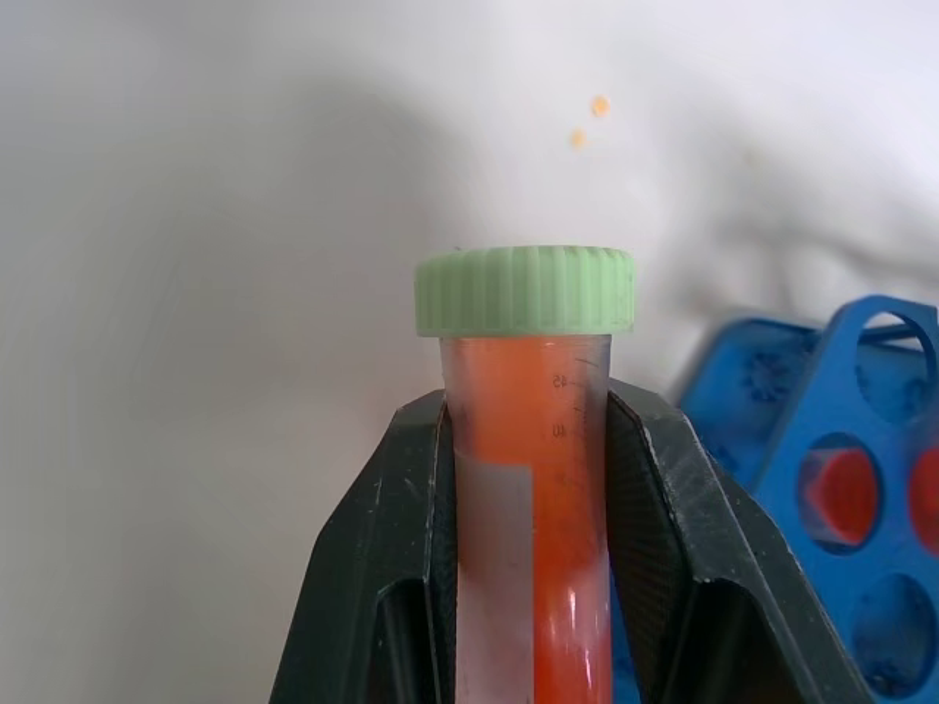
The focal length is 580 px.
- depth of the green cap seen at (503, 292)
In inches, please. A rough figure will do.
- I'd estimate 3 in.
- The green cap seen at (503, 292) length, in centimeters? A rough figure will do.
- Best guess, 3 cm.
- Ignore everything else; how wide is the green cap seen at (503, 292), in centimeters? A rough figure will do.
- It measures about 1 cm.
